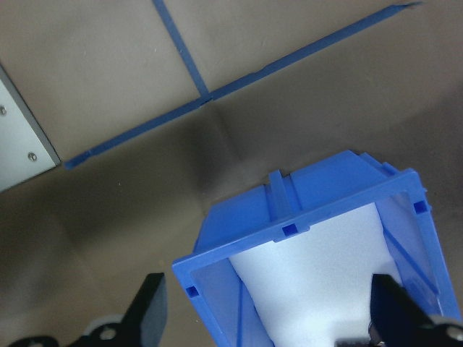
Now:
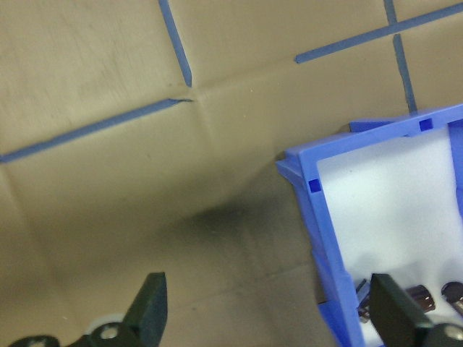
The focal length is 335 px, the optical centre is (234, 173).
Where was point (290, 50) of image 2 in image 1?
out of view
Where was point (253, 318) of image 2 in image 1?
out of view
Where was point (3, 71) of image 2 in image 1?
out of view
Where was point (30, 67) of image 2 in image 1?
out of view
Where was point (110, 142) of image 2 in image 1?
[336, 57]
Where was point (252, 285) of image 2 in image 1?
out of view
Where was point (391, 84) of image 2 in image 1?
out of view
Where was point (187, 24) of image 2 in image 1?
out of view
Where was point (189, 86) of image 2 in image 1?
out of view
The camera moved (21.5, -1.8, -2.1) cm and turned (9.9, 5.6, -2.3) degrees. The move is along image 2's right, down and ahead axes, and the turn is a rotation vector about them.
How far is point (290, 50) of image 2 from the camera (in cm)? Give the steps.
In image 1: out of view, so can't triangulate
Estimated depth ≈ 38.1 cm
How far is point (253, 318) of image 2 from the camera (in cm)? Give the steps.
In image 1: out of view, so can't triangulate
Estimated depth ≈ 42.5 cm
